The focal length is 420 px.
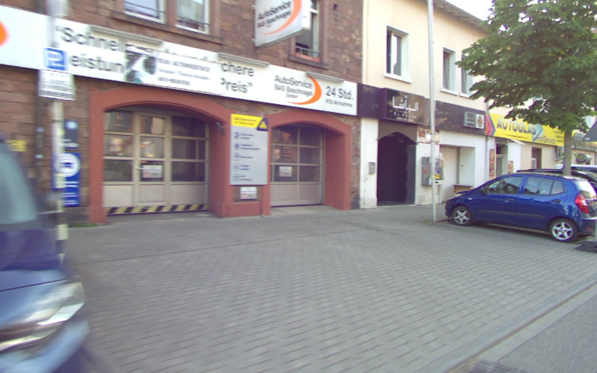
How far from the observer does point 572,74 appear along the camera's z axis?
12.0 metres

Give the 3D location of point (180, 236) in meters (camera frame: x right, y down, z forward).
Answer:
(-2.20, 0.91, 7.68)

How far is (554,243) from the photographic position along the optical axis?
9.64 meters

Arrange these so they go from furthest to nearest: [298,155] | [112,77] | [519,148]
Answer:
1. [519,148]
2. [298,155]
3. [112,77]

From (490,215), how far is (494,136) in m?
10.3

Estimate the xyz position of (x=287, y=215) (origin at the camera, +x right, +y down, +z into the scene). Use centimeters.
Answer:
(-31, 75, 1123)

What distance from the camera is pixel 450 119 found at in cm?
1752

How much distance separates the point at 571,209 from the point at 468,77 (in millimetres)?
10527

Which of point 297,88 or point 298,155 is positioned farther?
point 298,155

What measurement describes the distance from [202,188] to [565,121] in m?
10.6

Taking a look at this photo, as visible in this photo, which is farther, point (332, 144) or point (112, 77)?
point (332, 144)

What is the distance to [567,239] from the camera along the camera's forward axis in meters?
10.5

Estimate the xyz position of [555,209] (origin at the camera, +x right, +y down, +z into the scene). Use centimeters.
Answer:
(600, 52, 1062)

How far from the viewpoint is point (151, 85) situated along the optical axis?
9109 millimetres

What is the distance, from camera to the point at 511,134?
69.6 feet

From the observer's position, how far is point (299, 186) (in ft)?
45.1

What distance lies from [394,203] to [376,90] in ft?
13.0

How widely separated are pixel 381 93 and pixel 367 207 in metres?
3.72

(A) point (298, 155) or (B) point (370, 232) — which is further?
(A) point (298, 155)

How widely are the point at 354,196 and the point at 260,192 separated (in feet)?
12.7

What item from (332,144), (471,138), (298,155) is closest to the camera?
(332,144)

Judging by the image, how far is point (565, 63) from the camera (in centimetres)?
1111

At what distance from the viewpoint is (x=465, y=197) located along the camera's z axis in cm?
1213
